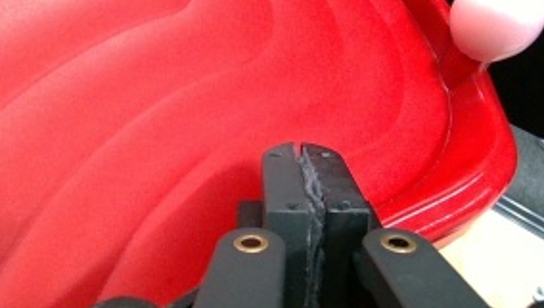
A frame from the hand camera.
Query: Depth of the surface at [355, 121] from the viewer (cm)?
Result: 17.6 centimetres
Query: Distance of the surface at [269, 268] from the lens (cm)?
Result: 6.7 centimetres
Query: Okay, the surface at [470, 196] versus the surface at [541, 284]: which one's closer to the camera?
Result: the surface at [470, 196]
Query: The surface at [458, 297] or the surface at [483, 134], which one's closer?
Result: the surface at [458, 297]
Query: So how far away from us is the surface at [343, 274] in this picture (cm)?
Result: 8.4 centimetres
